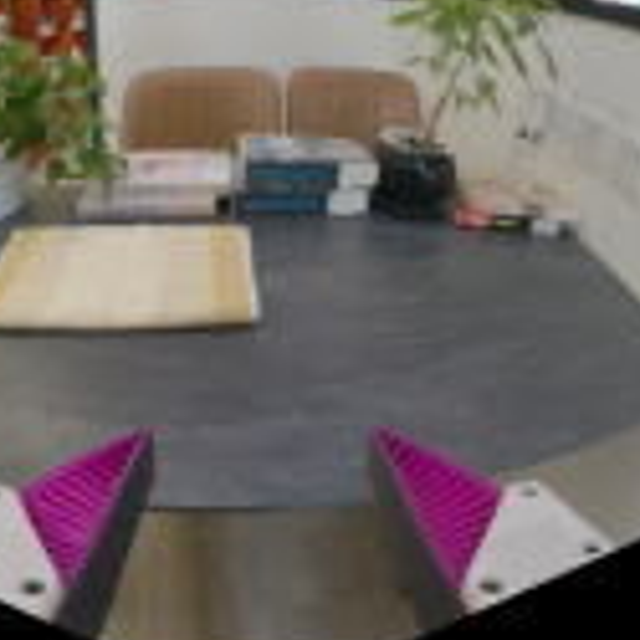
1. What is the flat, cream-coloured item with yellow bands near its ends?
A folded towel
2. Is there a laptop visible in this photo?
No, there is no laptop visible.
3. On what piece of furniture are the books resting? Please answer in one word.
Table
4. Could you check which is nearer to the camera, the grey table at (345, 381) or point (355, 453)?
point (355, 453)
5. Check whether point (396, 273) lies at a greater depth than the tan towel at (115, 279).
Yes
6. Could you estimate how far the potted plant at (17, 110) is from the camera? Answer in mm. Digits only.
482
